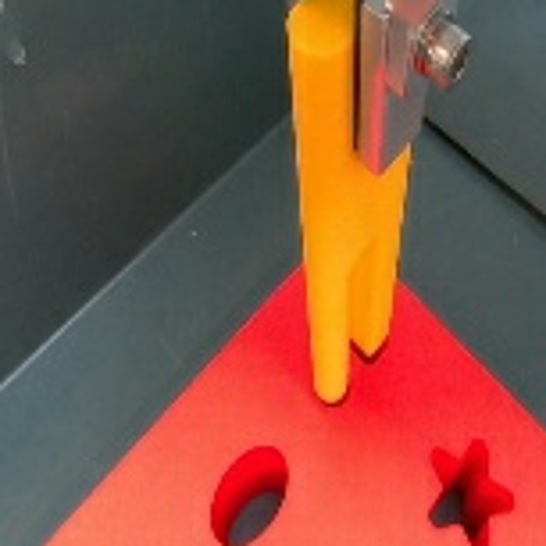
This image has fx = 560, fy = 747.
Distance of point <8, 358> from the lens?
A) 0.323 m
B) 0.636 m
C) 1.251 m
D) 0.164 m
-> A) 0.323 m
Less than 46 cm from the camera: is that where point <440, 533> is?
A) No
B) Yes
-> B) Yes
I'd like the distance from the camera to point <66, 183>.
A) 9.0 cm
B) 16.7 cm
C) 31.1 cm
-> C) 31.1 cm
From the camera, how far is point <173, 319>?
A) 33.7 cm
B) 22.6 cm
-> A) 33.7 cm
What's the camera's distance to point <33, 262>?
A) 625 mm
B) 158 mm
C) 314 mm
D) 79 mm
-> C) 314 mm
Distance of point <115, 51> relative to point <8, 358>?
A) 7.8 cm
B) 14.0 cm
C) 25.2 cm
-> B) 14.0 cm
